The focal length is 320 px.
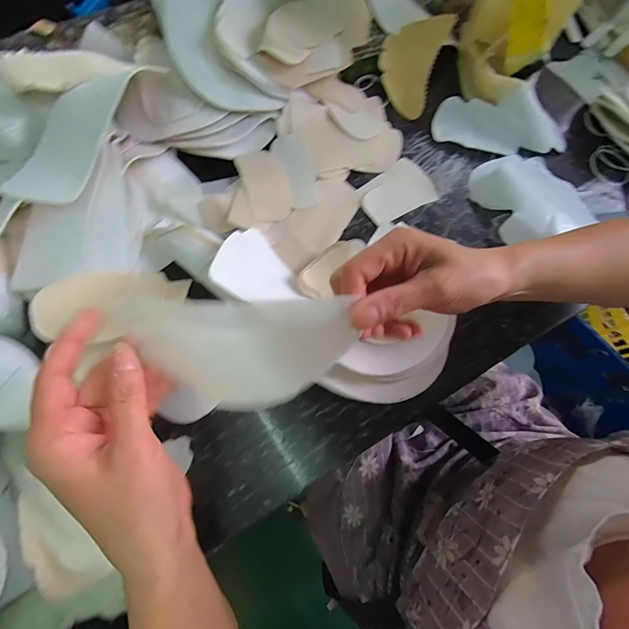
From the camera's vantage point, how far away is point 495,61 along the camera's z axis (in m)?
0.419

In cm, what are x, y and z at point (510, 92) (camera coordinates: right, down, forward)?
(24.2, -27.4, 39.9)

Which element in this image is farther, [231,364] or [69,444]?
[231,364]

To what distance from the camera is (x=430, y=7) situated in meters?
0.488

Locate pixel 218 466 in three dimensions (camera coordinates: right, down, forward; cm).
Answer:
(-8.6, 13.7, 29.1)

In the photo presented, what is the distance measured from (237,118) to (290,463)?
1.212 ft

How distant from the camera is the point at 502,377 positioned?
0.449 metres

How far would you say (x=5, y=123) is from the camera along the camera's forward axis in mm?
289

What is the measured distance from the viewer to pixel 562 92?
0.480 metres

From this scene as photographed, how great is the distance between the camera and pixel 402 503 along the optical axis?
38.7cm

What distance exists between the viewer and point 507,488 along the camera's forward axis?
24.2 cm

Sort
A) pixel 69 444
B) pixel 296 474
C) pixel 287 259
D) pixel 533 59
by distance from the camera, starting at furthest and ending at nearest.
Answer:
pixel 533 59, pixel 287 259, pixel 296 474, pixel 69 444

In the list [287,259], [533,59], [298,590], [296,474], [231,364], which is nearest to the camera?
[231,364]

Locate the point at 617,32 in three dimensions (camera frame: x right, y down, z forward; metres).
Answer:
(0.493, -0.460, 0.525)

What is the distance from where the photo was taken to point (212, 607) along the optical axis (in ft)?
0.674

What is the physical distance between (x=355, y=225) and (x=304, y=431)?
234 millimetres

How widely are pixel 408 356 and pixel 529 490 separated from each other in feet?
0.430

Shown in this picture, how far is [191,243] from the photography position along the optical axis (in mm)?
322

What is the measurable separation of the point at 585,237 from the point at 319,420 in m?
0.275

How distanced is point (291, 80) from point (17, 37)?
0.283 m

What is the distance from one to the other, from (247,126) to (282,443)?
1.133 ft

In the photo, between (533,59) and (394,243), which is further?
(533,59)
